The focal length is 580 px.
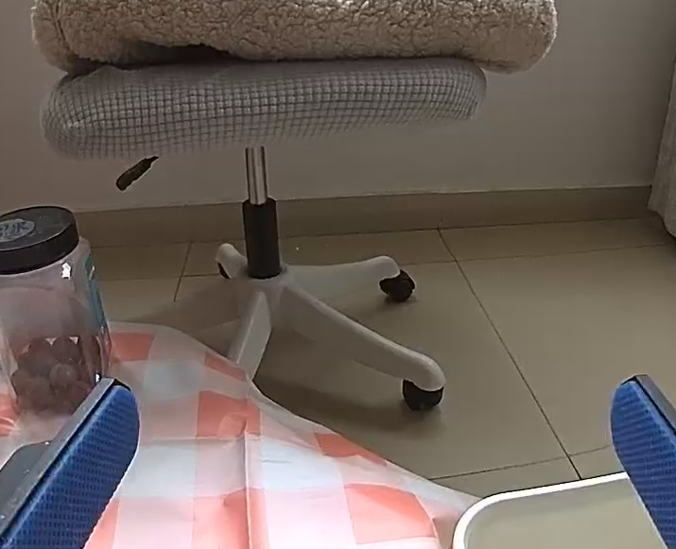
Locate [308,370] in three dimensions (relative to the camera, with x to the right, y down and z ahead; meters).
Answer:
(-0.048, 0.156, 0.935)

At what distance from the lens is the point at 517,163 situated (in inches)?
53.77

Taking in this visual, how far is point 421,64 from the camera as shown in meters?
0.547

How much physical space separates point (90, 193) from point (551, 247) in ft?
3.603

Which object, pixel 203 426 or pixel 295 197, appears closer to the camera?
pixel 203 426

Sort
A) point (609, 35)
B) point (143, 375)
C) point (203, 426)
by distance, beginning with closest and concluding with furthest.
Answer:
point (203, 426) → point (143, 375) → point (609, 35)

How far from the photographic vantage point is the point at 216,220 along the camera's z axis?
53.27 inches

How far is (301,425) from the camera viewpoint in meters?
0.514

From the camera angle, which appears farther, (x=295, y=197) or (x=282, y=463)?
(x=295, y=197)

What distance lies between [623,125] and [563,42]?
0.933 ft

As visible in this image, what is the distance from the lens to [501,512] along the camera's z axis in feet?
1.242

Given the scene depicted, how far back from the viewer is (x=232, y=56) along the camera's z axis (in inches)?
21.19

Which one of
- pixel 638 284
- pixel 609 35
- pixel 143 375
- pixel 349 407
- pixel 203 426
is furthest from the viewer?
pixel 609 35

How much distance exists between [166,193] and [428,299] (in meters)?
0.656

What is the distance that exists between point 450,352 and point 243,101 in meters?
0.620

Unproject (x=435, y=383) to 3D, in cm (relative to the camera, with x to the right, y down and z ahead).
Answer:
(13.6, 15.5, 80.7)

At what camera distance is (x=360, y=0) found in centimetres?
49.6

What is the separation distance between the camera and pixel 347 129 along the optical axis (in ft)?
1.764

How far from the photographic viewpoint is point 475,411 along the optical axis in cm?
84.0

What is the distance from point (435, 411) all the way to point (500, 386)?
0.122 metres

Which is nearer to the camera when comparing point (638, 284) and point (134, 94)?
point (134, 94)

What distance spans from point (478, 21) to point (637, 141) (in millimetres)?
1049

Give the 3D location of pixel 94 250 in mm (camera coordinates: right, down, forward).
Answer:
(-593, -48, 1332)
